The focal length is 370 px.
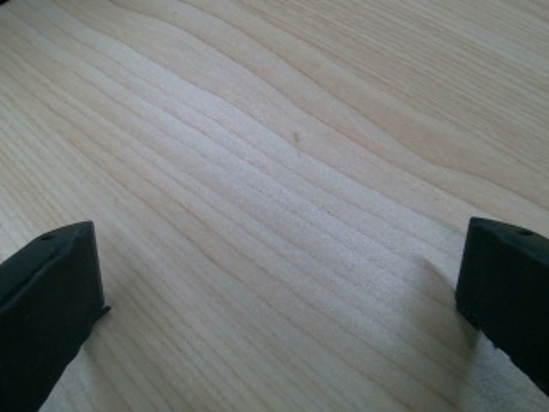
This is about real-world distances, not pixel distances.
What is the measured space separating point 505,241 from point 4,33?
17.7cm

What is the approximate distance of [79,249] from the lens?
0.232 ft

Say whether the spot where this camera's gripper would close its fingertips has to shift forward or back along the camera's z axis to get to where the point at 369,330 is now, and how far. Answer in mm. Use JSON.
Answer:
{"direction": "back", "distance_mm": 17}

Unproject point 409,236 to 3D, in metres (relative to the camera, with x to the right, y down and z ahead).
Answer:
(0.038, 0.009, 0.108)

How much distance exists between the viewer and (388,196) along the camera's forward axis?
0.374 feet

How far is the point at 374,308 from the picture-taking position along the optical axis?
98mm

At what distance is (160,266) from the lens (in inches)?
3.90

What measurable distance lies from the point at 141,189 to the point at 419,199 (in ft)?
0.272

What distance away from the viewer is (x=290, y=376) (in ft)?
0.293

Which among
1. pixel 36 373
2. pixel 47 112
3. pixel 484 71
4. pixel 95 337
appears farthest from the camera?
pixel 484 71

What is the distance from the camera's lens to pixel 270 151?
0.390ft

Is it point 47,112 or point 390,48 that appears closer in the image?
point 47,112

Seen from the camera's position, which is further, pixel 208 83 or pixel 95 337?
pixel 208 83

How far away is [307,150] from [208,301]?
0.184 ft

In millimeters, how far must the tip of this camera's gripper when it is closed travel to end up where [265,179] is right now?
15

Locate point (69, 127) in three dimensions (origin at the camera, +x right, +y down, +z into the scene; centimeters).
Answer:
(-6.8, -2.6, 11.8)

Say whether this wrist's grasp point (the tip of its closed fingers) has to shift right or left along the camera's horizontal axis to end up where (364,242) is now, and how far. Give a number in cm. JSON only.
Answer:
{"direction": "right", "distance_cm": 2.5}

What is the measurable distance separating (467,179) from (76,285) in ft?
0.367

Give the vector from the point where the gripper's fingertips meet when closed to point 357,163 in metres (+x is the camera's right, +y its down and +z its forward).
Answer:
(0.026, -0.020, 0.006)

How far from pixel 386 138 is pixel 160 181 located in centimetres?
7.4

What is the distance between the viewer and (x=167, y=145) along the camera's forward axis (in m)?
0.117

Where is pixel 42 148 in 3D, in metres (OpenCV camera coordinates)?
(-0.074, -0.018, 0.114)

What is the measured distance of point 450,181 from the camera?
118 mm

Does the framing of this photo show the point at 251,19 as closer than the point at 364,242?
No

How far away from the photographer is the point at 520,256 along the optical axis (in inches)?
2.79

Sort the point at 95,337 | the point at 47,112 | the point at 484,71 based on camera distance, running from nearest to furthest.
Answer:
the point at 95,337 → the point at 47,112 → the point at 484,71
